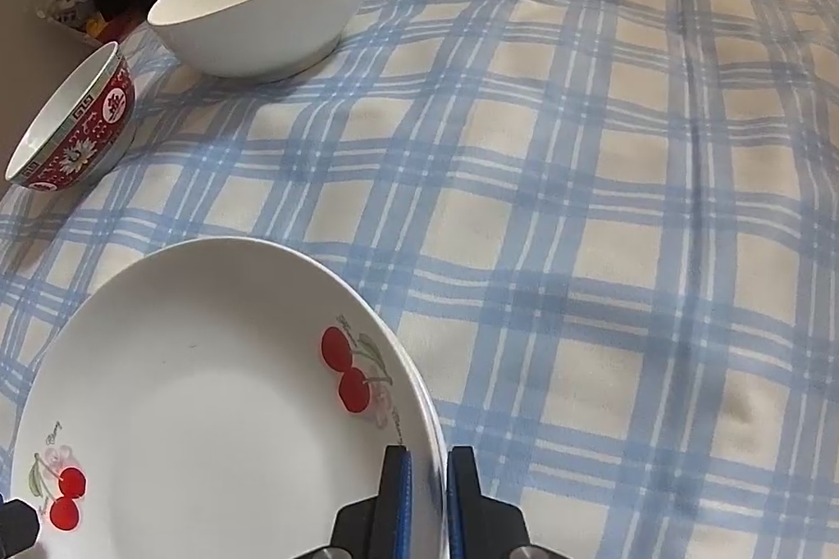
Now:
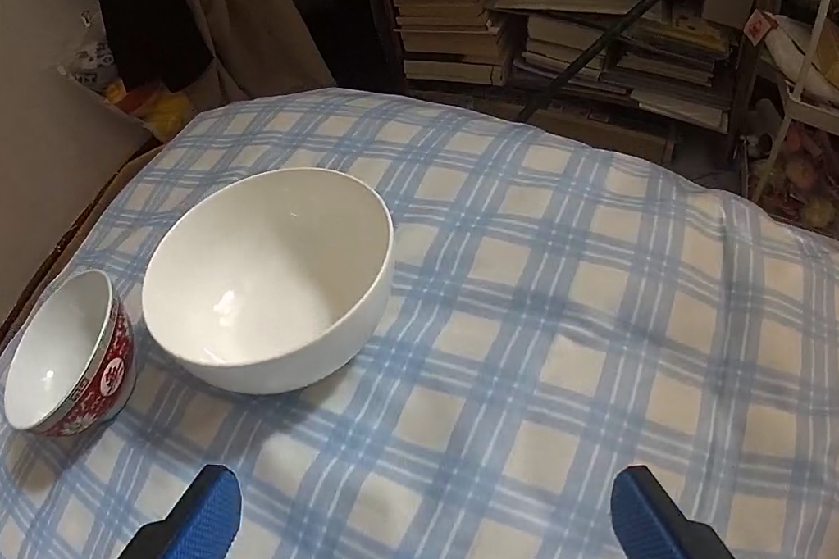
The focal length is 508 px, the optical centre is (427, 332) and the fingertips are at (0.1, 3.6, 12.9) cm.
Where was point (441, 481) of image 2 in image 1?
[430, 86]
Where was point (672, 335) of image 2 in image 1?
out of view
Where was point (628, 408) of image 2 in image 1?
[597, 33]
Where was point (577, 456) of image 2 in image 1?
[556, 57]
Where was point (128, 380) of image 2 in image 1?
[130, 124]
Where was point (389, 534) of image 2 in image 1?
[383, 130]
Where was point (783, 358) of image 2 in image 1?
[736, 9]
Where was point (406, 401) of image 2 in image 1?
[390, 55]
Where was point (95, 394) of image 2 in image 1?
[97, 117]
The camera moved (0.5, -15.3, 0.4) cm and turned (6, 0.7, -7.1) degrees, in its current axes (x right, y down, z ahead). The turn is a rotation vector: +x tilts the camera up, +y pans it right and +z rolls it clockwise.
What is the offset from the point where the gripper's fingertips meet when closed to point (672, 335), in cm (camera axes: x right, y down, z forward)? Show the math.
In image 1: out of view, so can't triangulate
Depth by eye ≈ 24.2 cm
Right of the camera ≈ 12.7 cm
Down from the camera ≈ 0.2 cm
From the fingertips = (right, down, depth) − fingertips = (12.7, 0.2, 24.2) − (0.1, 3.6, 12.9) = (12.6, -3.4, 11.3) cm
Between the fingers? no
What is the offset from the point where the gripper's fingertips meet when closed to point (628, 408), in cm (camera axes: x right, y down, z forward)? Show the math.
In image 1: (597, 33)
Lens distortion: too large to triangulate
Depth by eye ≈ 22.6 cm
Right of the camera ≈ 9.6 cm
Down from the camera ≈ 3.6 cm
From the fingertips = (right, down, depth) − fingertips = (9.6, 3.6, 22.6) − (0.1, 3.6, 12.9) = (9.5, 0.0, 9.7) cm
Between the fingers? no
